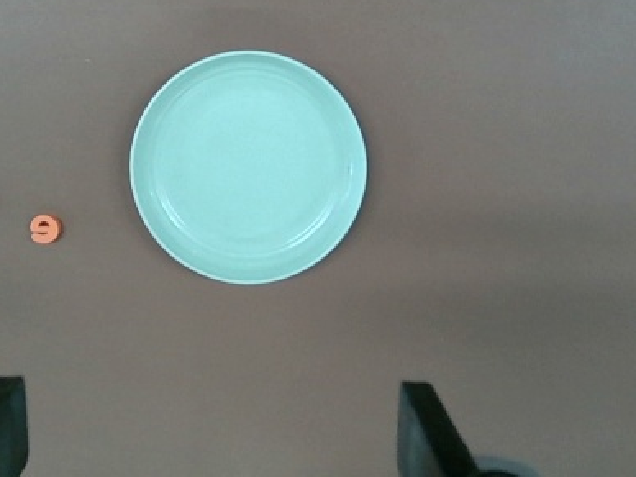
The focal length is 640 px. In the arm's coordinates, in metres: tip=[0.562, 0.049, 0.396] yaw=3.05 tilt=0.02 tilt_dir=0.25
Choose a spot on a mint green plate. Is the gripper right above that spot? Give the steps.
Mint green plate: at (249, 166)
Going straight down, the gripper lands at: (250, 178)
Gap right in the image ≈ -0.001 m
Gap up in the image ≈ 0.011 m
Image right, in the arm's axes = (cos(yaw), sin(yaw)) = (cos(3.05), sin(3.05)) = (-0.996, 0.091)
Image up, in the arm's axes = (-sin(yaw), cos(yaw)) = (-0.091, -0.996)
Move = gap right × image right + gap up × image up = -0.001 × (-0.996, 0.091) + 0.011 × (-0.091, -0.996) = (0.000, -0.011) m
Goal = tip + move = (0.562, 0.049) + (0.000, -0.011) = (0.562, 0.038) m
Distance to move = √(0.000² + (-0.011)²) = 0.011 m
Lined up (within 0.02 m)? 0.011 < 0.02, so yes
